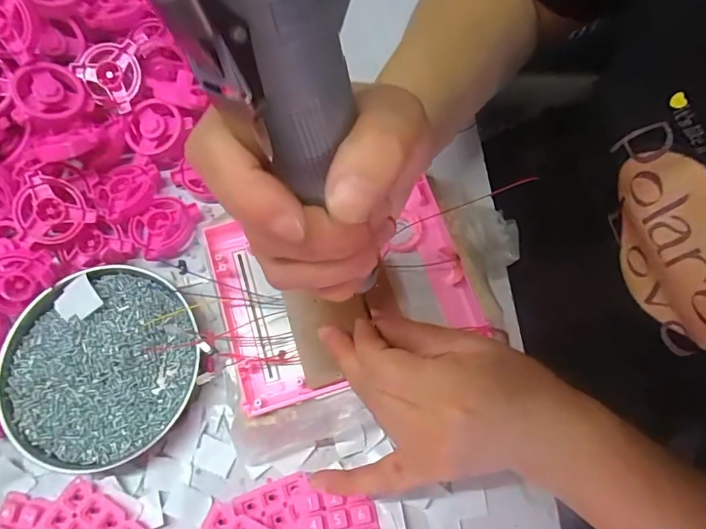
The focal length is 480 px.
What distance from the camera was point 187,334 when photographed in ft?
1.117

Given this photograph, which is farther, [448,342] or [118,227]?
[118,227]

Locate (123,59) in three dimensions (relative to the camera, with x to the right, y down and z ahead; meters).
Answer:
(-0.182, -0.162, 0.373)

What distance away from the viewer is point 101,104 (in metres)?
0.373

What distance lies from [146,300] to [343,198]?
24.6 centimetres

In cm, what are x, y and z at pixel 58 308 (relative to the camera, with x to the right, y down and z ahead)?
(-21.3, 3.2, 33.7)

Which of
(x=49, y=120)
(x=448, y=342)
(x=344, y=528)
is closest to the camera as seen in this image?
(x=448, y=342)

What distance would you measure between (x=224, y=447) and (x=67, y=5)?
35.4 centimetres

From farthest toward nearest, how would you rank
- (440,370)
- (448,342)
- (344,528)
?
(344,528)
(448,342)
(440,370)

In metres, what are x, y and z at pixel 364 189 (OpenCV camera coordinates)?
(0.003, -0.023, 0.148)

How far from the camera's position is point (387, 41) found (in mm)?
550

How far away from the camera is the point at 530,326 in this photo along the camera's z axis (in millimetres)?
548

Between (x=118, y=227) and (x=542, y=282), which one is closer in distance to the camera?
(x=118, y=227)

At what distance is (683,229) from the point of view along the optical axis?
238mm

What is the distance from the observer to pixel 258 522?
29.9cm

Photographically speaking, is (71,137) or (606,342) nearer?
(71,137)

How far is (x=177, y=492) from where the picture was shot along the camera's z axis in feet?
1.027

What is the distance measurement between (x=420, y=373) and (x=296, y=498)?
137mm

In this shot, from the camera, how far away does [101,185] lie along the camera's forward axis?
375mm

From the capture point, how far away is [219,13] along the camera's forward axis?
0.109 m

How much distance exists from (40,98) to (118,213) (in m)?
0.102

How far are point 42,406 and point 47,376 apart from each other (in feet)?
0.066

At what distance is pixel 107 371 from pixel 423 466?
8.89 inches
